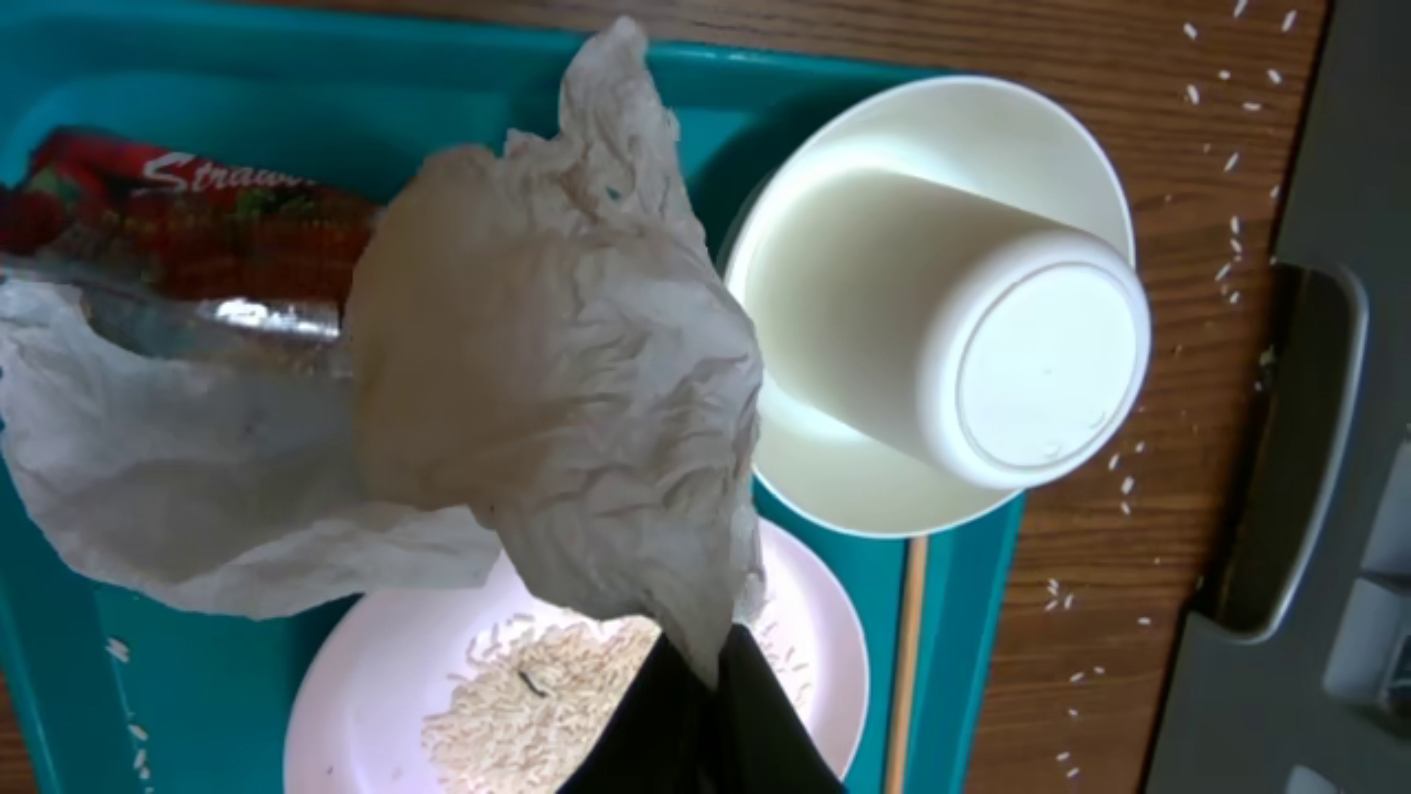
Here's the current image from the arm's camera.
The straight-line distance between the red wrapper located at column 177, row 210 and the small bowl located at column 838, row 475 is 16.3 cm.
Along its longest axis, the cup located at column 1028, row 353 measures 9.0 cm.
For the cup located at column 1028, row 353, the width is 5.7 cm.
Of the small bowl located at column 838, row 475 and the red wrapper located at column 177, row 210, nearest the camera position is the red wrapper.
